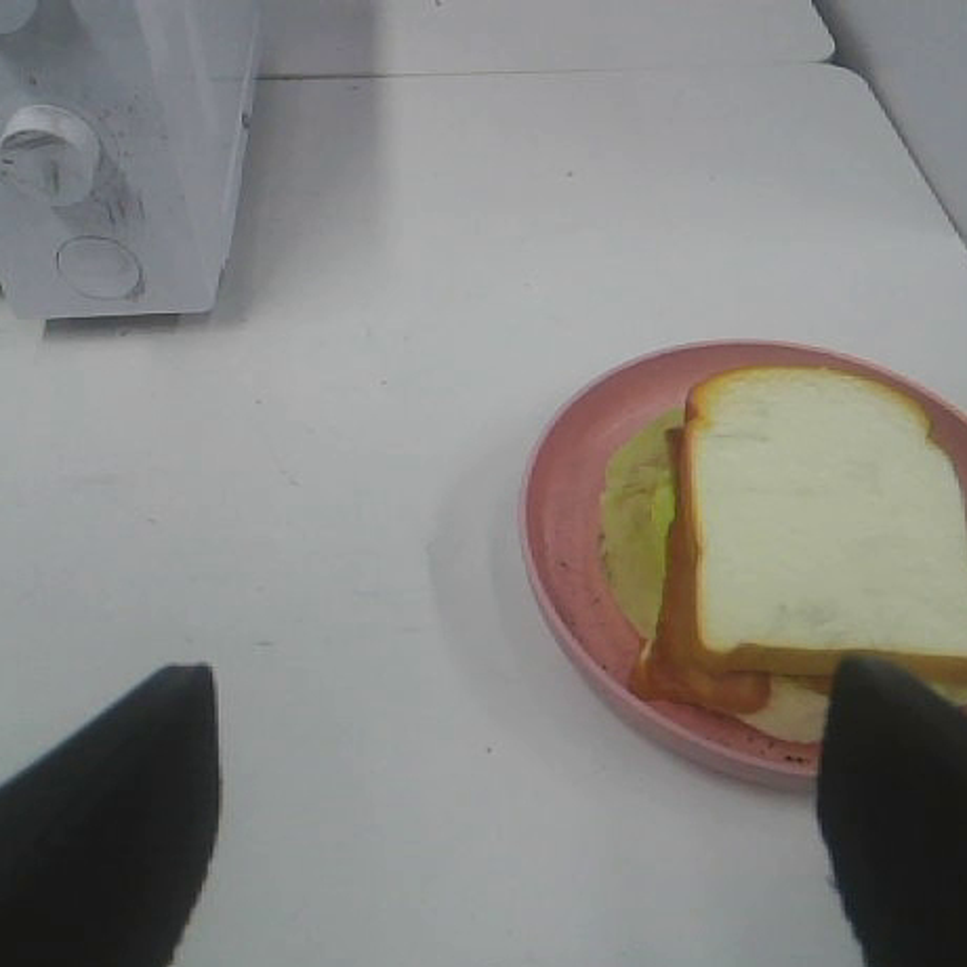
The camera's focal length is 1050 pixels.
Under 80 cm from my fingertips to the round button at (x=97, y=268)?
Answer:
yes
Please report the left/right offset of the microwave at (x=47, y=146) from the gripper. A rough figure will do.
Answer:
18 cm to the left
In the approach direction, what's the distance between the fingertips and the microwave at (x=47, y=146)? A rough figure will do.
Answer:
roughly 34 cm
